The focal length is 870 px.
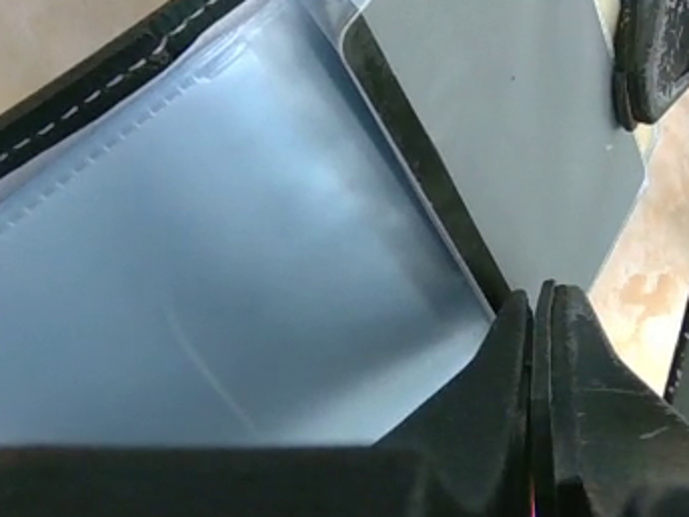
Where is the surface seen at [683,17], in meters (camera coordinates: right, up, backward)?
(0.072, 0.052, -0.173)

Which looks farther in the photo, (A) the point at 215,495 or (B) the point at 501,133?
(B) the point at 501,133

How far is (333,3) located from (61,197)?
3.7 cm

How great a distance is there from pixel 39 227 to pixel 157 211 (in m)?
0.012

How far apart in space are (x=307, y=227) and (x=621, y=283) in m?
0.329

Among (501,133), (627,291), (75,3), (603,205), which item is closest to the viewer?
(501,133)

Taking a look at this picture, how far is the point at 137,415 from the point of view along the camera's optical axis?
0.371 feet

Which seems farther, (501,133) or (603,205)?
(603,205)

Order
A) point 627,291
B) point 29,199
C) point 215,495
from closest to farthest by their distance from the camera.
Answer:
point 215,495 → point 29,199 → point 627,291

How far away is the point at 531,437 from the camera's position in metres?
0.095

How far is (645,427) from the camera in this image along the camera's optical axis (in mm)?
84

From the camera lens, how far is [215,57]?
102 mm

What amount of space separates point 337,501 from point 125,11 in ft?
0.859

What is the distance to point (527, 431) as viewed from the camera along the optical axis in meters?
0.096

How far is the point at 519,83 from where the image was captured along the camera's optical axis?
0.135 m

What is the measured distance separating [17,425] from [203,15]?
5.0 cm

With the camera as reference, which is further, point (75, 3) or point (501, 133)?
point (75, 3)

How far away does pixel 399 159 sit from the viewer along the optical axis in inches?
4.65

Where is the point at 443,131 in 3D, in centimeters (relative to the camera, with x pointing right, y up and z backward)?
(1.4, 1.8, -12.3)

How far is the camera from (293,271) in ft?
0.384

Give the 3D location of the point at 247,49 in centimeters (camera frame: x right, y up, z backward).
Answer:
(-1.1, 2.4, -10.3)

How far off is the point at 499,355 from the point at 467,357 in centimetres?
3.0

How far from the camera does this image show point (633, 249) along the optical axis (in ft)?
1.401
